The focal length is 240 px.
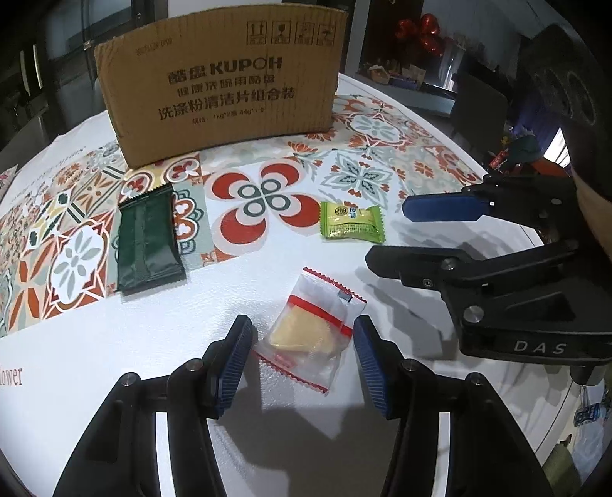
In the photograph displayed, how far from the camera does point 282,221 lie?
170 millimetres

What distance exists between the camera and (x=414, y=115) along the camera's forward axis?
344 millimetres

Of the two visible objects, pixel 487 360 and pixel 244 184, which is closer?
pixel 487 360

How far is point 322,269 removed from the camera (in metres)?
0.150

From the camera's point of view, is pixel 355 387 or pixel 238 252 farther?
pixel 238 252

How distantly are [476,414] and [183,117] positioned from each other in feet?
0.916

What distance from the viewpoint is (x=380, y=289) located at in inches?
5.72

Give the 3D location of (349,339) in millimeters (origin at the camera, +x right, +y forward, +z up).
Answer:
(24, 123, -50)

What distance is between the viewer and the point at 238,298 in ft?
0.437

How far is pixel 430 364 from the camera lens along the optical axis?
0.118 metres

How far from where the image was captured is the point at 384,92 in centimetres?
181.4

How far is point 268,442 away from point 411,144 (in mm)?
340

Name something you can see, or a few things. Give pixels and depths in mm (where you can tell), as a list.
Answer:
- brown cardboard box (221, 83): 166 mm
- yellow snack (312, 337): 116 mm
- dark green packet (146, 245): 137 mm
- table (109, 381)
- light green candy packet (352, 224): 159 mm

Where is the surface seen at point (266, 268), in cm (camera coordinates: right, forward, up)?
(-2.4, 14.7, -1.3)

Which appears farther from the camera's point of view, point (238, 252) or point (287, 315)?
point (238, 252)

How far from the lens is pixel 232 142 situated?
0.747 feet

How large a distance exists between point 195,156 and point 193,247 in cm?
11.9
